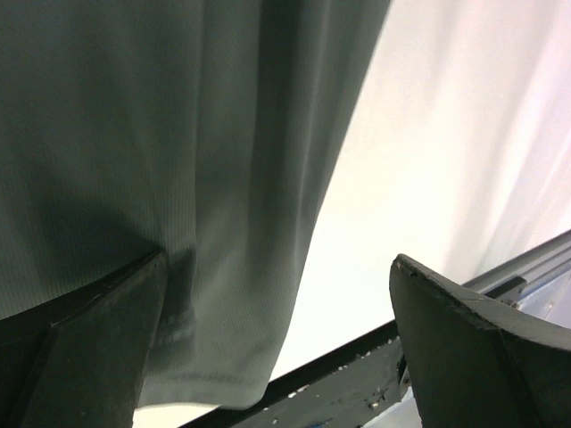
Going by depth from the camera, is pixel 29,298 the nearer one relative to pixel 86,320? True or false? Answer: False
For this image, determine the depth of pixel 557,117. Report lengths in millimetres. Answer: 299
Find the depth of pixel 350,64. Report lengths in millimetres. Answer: 158
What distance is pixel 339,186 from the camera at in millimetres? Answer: 193
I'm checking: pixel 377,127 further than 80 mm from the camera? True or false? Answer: True
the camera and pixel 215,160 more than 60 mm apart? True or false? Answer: True
